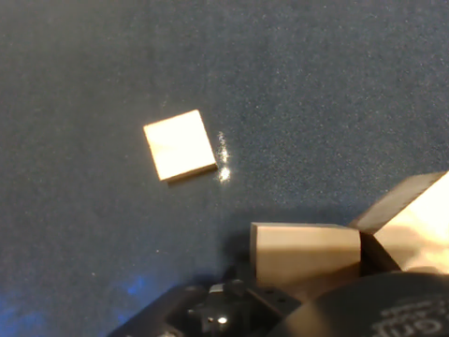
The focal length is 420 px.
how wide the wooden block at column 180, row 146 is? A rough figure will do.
0.03 m.
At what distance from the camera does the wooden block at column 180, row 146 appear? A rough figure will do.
0.22 m.
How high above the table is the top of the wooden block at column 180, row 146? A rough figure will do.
0.03 m.
